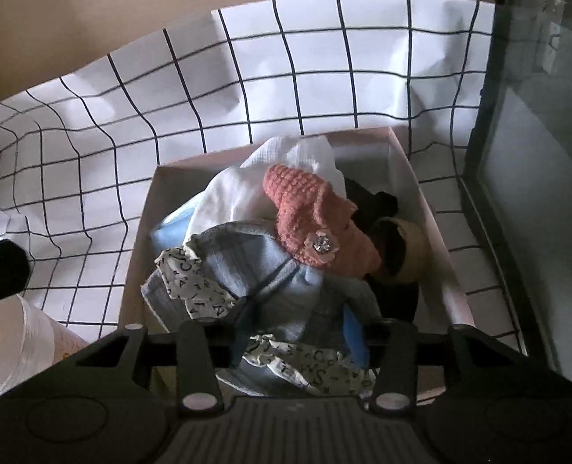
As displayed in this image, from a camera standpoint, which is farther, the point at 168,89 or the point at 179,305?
the point at 168,89

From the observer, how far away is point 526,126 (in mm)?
157

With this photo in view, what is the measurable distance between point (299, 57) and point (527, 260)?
0.223m

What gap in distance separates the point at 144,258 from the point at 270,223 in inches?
4.01

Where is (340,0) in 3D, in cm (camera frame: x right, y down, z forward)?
(3.5, -15.5, 17.7)

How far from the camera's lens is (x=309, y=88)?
0.244 m

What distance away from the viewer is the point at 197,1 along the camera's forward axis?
197 mm

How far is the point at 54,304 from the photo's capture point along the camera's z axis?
0.255 metres

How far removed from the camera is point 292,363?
11.5 centimetres

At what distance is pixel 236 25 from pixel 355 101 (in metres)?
0.113

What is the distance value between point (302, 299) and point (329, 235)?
0.096 feet

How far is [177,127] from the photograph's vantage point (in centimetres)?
27.5

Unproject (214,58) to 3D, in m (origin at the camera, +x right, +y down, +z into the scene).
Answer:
(-0.058, -0.139, 0.232)

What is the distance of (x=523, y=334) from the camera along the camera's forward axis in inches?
6.75

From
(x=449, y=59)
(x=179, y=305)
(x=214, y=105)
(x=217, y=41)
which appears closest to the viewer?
(x=179, y=305)

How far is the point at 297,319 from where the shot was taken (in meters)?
0.121

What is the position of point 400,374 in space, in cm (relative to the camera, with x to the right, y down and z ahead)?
(2.5, 3.2, 6.4)

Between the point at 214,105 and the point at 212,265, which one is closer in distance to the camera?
the point at 212,265

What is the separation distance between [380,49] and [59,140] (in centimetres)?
30.6

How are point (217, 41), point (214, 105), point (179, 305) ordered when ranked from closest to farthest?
point (179, 305) < point (217, 41) < point (214, 105)

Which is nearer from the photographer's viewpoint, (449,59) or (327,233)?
(327,233)

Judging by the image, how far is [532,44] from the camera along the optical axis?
12.3 centimetres

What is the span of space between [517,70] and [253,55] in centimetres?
19.4
